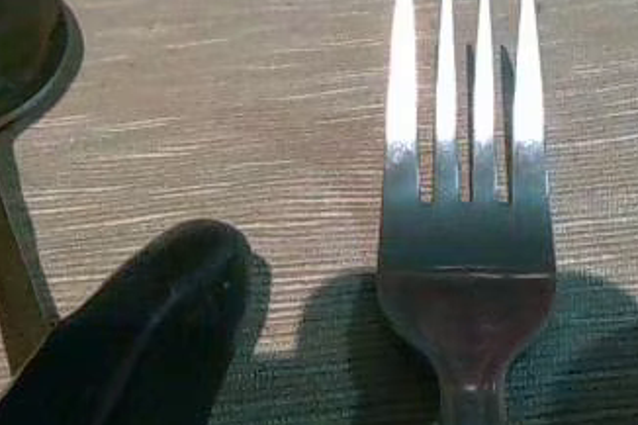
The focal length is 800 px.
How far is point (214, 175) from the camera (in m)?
0.14
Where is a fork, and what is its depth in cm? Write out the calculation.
Position in the image: (464, 271)
Edge pixels: (396, 330), (539, 330)
Size in pixels = 539 - 396 = 143 px
Physical size ≈ 1.9 cm
Distance = focal length * physical size / size in pixels = 800 * 1.9 / 143 = 10.6 cm
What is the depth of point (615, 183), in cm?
13.0
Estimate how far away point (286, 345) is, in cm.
11.2
